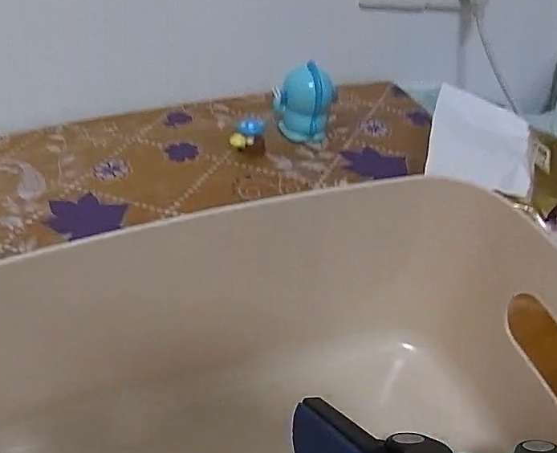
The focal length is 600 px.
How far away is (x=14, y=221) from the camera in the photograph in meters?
0.417

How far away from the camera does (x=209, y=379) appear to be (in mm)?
315

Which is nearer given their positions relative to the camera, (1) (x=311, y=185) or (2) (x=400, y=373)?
(2) (x=400, y=373)

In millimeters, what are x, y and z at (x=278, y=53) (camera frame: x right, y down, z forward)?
(5, -173, 585)

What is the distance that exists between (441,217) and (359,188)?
0.056 m

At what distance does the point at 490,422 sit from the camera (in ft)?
1.028

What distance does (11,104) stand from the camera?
49.3cm

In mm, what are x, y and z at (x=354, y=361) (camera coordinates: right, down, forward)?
(46, 78, 345)

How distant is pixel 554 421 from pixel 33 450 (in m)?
0.269

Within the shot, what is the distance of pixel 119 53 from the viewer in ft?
1.681

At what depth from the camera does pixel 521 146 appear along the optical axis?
439 mm

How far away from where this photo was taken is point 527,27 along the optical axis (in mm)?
713

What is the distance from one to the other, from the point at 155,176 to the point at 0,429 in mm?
257

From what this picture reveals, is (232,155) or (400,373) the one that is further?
(232,155)

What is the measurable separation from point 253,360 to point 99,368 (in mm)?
87

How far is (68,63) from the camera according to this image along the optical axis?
49.6 cm

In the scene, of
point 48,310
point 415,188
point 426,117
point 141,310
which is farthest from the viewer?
point 426,117

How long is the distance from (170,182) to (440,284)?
0.778 feet

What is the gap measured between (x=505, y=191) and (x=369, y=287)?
13.7cm

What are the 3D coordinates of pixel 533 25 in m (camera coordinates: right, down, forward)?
(0.349, -0.262, 0.712)

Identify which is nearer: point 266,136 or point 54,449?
point 54,449

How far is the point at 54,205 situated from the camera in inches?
17.15

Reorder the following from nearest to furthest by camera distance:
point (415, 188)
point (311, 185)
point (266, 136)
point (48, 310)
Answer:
point (48, 310) < point (415, 188) < point (311, 185) < point (266, 136)
